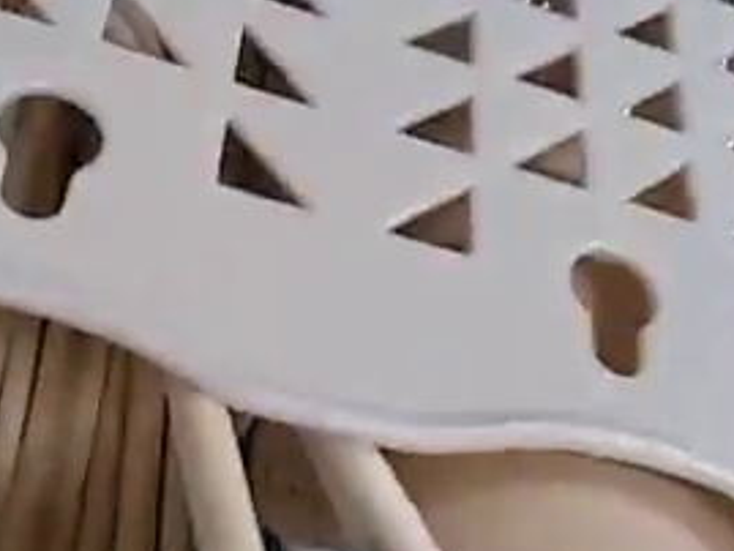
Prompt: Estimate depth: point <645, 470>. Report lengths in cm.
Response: 16.0cm

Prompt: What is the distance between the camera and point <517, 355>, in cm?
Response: 15.5cm

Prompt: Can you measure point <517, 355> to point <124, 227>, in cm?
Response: 5.1cm

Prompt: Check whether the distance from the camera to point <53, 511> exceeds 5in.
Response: yes

